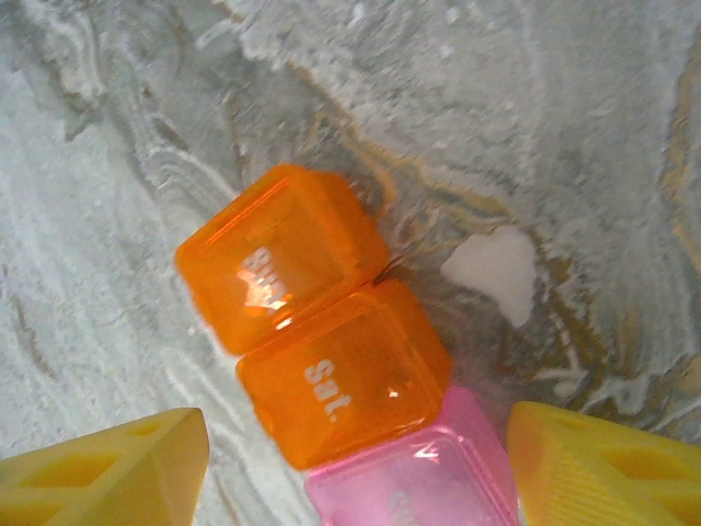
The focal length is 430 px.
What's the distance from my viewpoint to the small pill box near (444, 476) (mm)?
85
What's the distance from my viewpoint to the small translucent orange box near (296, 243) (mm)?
85
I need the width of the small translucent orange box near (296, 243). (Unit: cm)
2.9
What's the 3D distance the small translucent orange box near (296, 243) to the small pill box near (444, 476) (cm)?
5.5
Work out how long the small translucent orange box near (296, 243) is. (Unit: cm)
4.3
